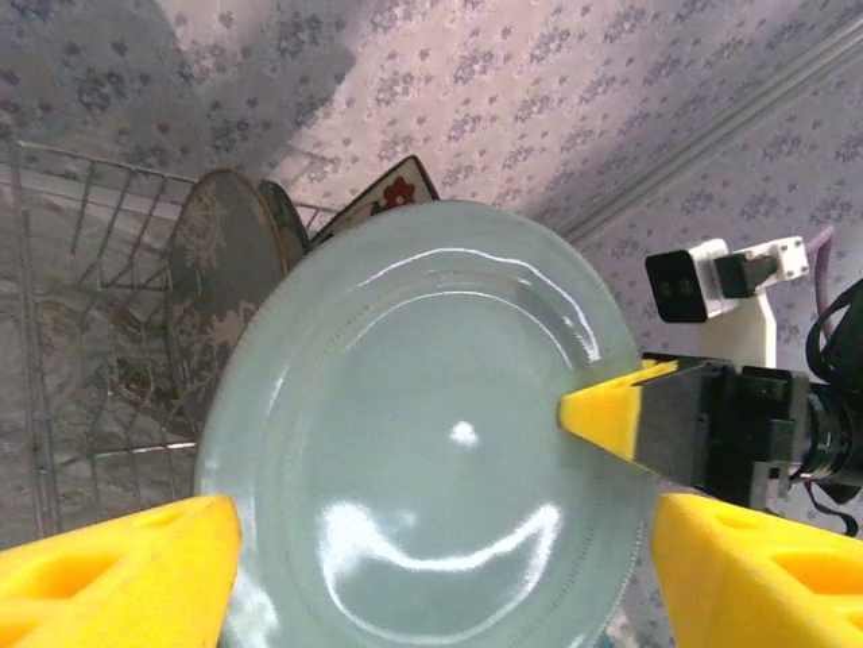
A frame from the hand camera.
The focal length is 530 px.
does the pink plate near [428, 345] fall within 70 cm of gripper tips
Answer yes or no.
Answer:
No pink plate in view, so I can't say.
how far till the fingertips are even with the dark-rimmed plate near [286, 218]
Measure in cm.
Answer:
30.5 cm.
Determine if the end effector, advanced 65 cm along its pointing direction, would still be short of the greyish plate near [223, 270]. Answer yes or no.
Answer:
No.
